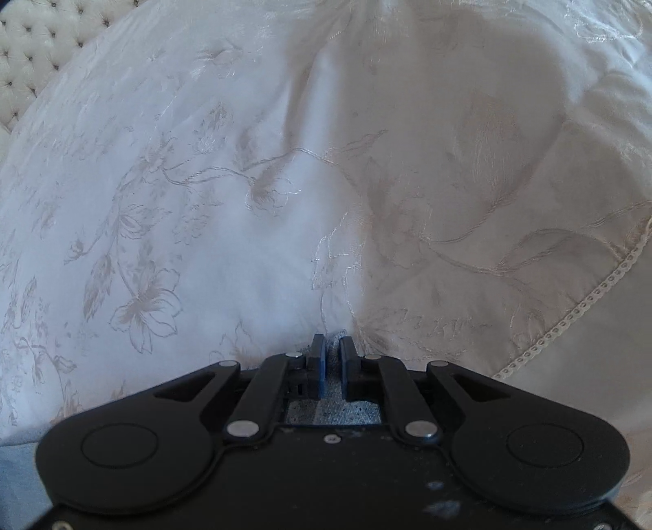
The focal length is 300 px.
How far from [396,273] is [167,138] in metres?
0.281

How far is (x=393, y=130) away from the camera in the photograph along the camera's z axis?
0.193m

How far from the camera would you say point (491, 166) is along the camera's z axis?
0.151 metres

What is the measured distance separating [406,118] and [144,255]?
0.229 m

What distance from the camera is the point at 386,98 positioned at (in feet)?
0.637

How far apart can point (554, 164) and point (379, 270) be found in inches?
4.76

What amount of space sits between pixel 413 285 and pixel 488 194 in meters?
0.070

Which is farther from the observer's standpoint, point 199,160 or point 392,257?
point 199,160

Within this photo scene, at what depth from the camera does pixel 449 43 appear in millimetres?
153

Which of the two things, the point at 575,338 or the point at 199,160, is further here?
the point at 199,160

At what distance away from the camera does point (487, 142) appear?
150 millimetres

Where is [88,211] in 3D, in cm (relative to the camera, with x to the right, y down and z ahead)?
(-28.6, -6.8, 26.5)

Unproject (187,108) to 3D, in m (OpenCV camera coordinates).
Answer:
(-0.171, -0.190, 0.289)

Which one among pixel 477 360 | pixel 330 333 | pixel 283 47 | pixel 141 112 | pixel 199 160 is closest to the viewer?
pixel 477 360

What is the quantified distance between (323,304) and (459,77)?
6.75 inches

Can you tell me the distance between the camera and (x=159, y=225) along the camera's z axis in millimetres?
227

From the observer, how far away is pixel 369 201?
0.198 metres

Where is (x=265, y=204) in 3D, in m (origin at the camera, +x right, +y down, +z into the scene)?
(-0.050, -0.048, 0.213)

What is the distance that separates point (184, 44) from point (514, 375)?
0.697 metres

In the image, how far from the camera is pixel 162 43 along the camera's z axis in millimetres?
495

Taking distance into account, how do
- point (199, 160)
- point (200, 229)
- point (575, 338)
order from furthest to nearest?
point (199, 160) → point (200, 229) → point (575, 338)

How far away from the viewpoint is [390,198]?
192 millimetres

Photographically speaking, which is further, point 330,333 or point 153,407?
point 330,333
